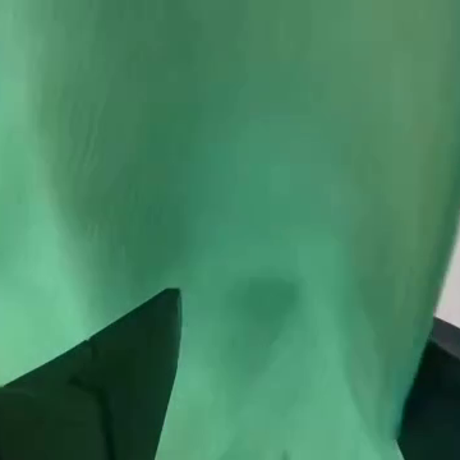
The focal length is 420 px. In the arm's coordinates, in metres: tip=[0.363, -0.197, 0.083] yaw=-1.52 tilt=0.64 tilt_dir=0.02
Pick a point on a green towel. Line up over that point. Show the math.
Green towel: at (216, 147)
Spot straight below the gripper: (251, 321)
Offset right in the picture ≈ -0.015 m
Offset up in the picture ≈ 0.077 m
Picture right, in the arm's axes = (cos(yaw), sin(yaw)) = (cos(-1.52), sin(-1.52)) = (0.051, -0.999)
Picture up, in the arm's axes = (-sin(yaw), cos(yaw)) = (0.999, 0.051)
Move = offset right · picture right + offset up · picture up = -0.015 · (0.051, -0.999) + 0.077 · (0.999, 0.051) = (0.076, 0.019) m
Goal = tip + move = (0.363, -0.197) + (0.076, 0.019) = (0.439, -0.178) m
Distance to move = √(0.076² + 0.019²) = 0.078 m
Lined up before moving (within 0.02 m)? 0.078 ≥ 0.02, so no
